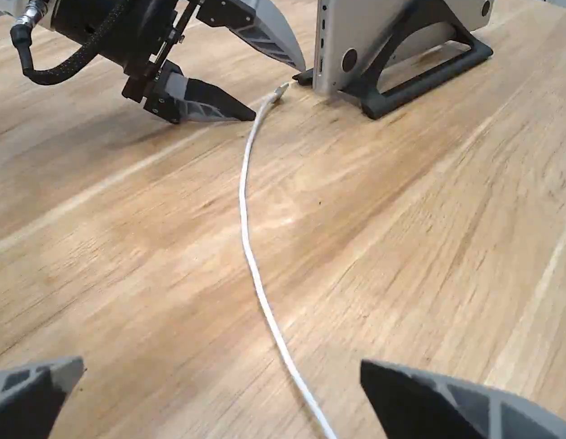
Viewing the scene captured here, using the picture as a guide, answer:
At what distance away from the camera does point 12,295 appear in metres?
0.227

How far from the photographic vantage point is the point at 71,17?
0.865 ft

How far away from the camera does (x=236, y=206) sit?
0.294 meters

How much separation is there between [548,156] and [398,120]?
0.124 m

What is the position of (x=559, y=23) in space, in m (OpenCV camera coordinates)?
(0.415, -0.290, 0.637)

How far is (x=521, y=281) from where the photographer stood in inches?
10.23

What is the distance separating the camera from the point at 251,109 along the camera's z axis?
1.244ft

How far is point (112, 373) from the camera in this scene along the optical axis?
0.651 ft

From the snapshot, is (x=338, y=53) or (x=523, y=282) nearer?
(x=523, y=282)

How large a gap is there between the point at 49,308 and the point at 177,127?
194mm

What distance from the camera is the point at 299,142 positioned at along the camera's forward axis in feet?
1.159

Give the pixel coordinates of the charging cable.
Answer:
[244, 207]

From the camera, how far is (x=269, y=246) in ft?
0.879

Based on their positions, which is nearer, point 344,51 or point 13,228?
point 13,228

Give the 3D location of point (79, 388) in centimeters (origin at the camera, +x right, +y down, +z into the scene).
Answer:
(-9.5, 8.0, 19.1)

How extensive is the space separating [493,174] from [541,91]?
0.607ft

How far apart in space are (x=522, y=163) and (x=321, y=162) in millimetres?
158

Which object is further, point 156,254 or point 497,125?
point 497,125
